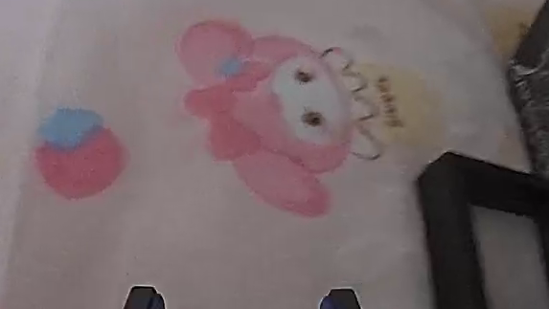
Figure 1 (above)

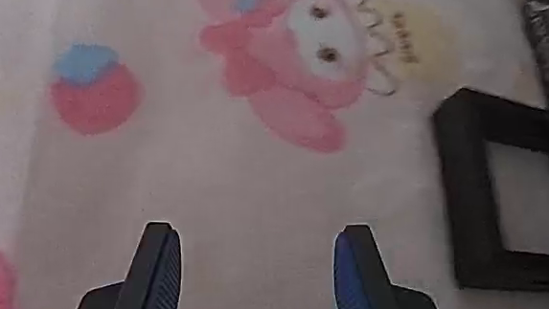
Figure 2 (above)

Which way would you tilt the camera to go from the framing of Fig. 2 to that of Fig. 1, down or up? Up
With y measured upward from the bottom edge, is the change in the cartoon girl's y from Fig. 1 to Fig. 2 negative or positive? Positive
